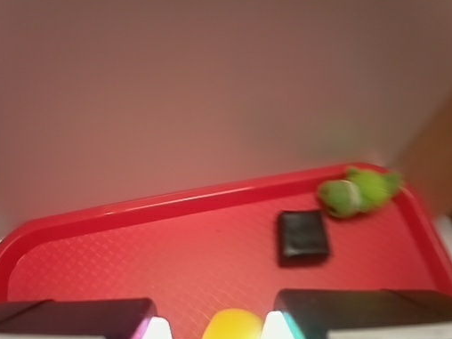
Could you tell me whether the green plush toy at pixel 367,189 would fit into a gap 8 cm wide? Yes
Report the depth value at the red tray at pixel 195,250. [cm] 27.8 cm
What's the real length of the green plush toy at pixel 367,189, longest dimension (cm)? 8.4 cm
